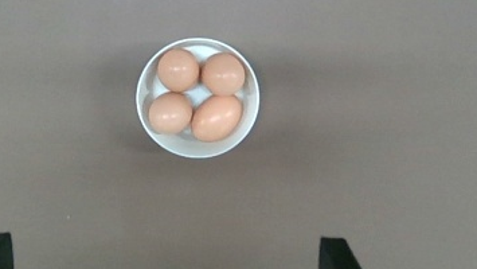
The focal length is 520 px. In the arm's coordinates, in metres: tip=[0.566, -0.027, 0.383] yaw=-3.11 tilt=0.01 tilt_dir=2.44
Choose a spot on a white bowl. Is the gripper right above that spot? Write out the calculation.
White bowl: at (182, 144)
Going straight down, the gripper lands at: (187, 77)
Gap right in the picture: about -0.007 m
Gap up in the picture: about -0.070 m
Picture right, in the arm's axes = (cos(yaw), sin(yaw)) = (cos(-3.11), sin(-3.11)) = (-1.000, -0.032)
Picture up, in the arm's axes = (-sin(yaw), cos(yaw)) = (0.032, -1.000)
Move = gap right * picture right + gap up * picture up = -0.007 * (-1.000, -0.032) + (-0.070) * (0.032, -1.000) = (0.005, 0.070) m
Goal = tip + move = (0.566, -0.027) + (0.005, 0.070) = (0.571, 0.043) m
Length of the move = sqrt(0.005^2 + 0.070^2) = 0.070 m
Lined up (within 0.02 m)? 0.070 >= 0.02, so no
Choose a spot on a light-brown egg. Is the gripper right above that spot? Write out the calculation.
Light-brown egg: at (179, 66)
Going straight down, the gripper lands at: (187, 77)
Gap right in the picture: about -0.008 m
Gap up in the picture: about 0.010 m
Picture right, in the arm's axes = (cos(yaw), sin(yaw)) = (cos(-3.11), sin(-3.11)) = (-1.000, -0.032)
Picture up, in the arm's axes = (-sin(yaw), cos(yaw)) = (0.032, -1.000)
Move = gap right * picture right + gap up * picture up = -0.008 * (-1.000, -0.032) + 0.010 * (0.032, -1.000) = (0.008, -0.010) m
Goal = tip + move = (0.566, -0.027) + (0.008, -0.010) = (0.574, -0.037) m
Length of the move = sqrt(0.008^2 + (-0.010)^2) = 0.013 m
Lined up (within 0.02 m)? 0.013 < 0.02, so yes
